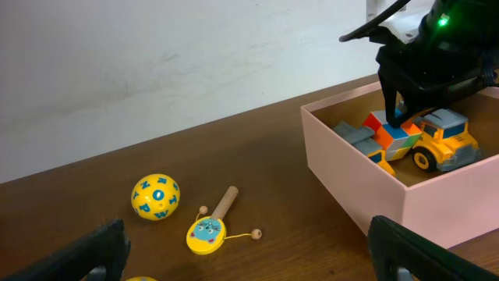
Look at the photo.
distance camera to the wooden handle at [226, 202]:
34.6 centimetres
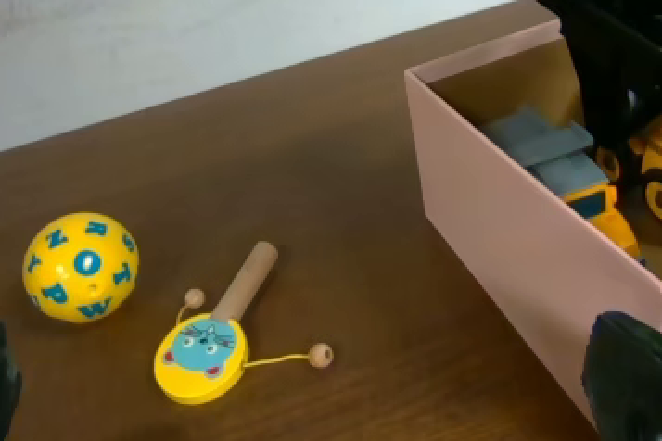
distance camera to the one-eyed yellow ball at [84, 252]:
33.1 centimetres
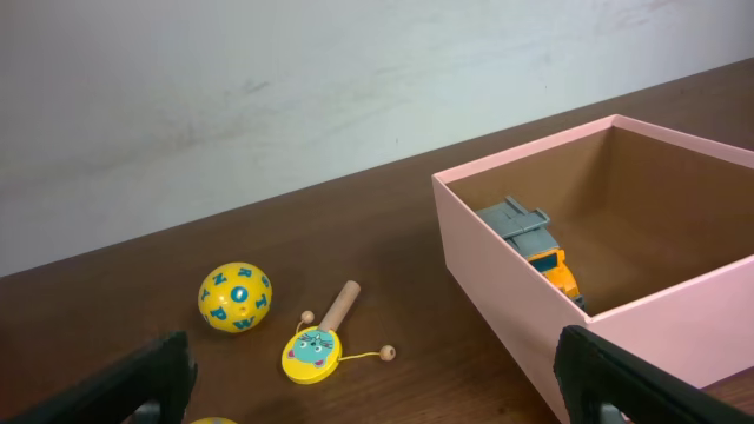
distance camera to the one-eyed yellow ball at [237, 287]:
33.1 centimetres
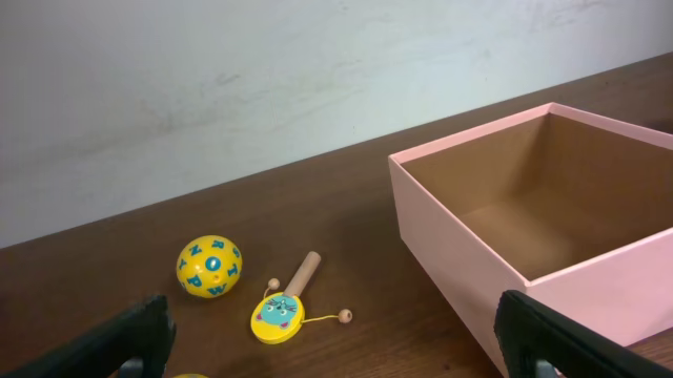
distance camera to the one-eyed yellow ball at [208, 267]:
32.8 centimetres
